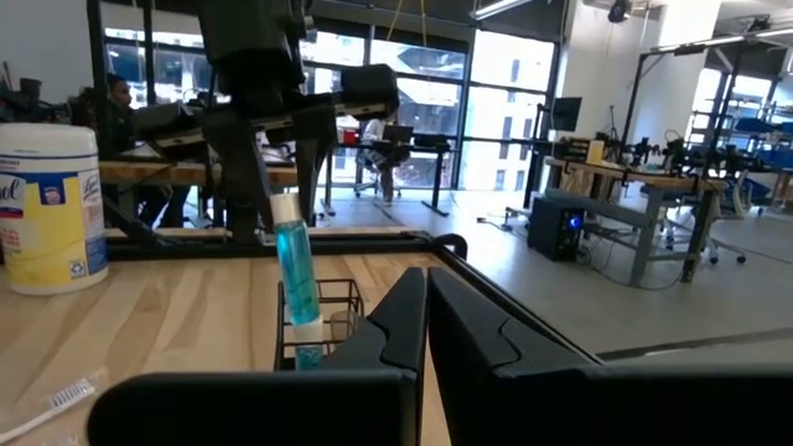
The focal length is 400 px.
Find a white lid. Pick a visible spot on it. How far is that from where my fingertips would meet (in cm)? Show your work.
Where the fingertips would meet: at (433, 287), depth ≈ 10.9 cm
White lid: at (47, 140), depth ≈ 48.4 cm
Forward = object depth - fingertip depth = 48.4 - 10.9 = 37.5 cm
Right of the fingertips ≈ -43.1 cm
Down from the fingertips ≈ -11.4 cm
Total distance = sqrt(forward^2 + right^2 + down^2) = sqrt(37.5^2 + (-43.1)^2 + (-11.4)^2) = 58.3 cm
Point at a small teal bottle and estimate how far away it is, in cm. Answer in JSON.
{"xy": [295, 268], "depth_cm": 28.1}
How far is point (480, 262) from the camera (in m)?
3.07
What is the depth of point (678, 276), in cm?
317.1
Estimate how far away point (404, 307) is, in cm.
8.0
